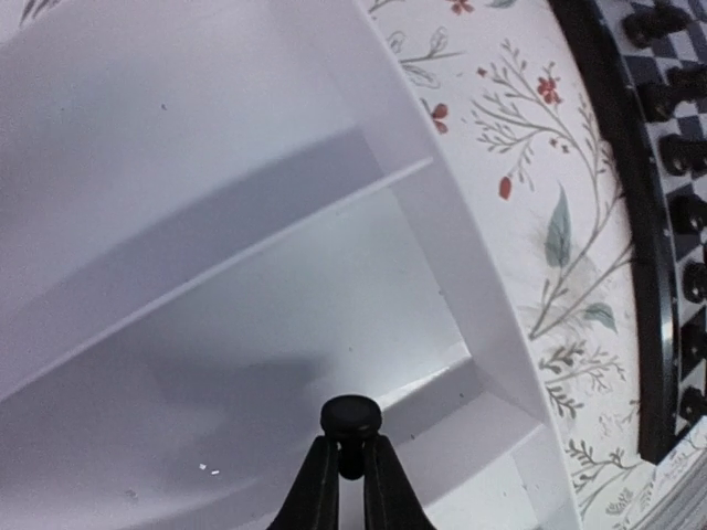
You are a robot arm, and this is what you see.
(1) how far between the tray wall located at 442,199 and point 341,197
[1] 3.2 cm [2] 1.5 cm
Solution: [1]
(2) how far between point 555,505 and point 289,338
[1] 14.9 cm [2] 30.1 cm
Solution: [1]
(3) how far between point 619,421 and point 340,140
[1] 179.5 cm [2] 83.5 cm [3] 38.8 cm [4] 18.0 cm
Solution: [4]
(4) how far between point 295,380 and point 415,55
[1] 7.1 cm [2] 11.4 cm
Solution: [2]
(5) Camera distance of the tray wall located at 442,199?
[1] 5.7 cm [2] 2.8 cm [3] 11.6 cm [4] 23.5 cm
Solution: [3]
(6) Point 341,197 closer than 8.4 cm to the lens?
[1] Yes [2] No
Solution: [2]
